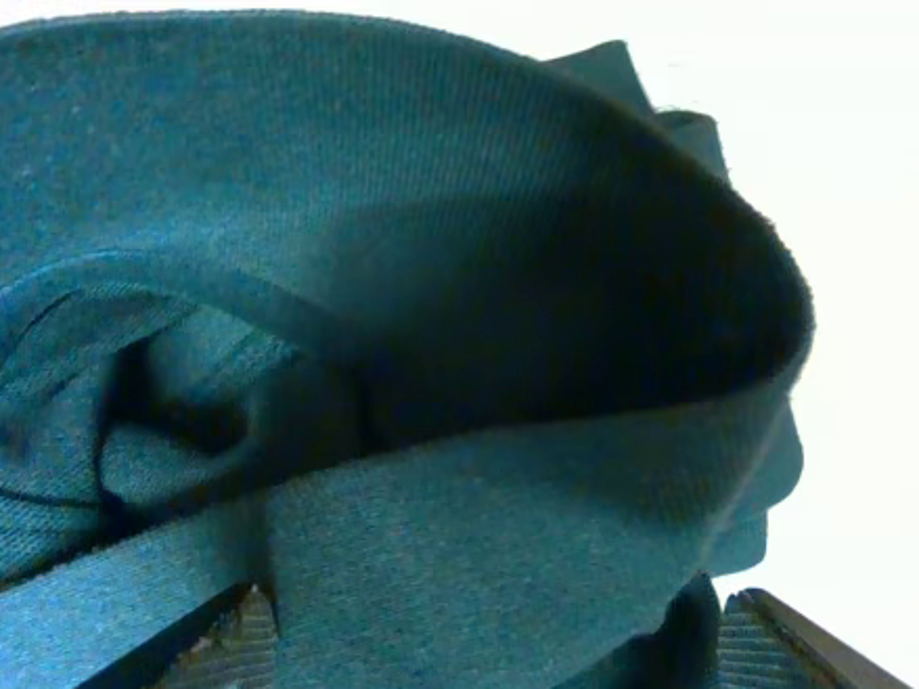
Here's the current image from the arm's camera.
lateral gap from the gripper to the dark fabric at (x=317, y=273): Left 1.6 inches.
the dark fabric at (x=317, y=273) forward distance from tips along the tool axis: 2.9 inches.
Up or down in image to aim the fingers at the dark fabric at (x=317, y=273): Up.
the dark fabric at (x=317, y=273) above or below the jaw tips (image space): Above.
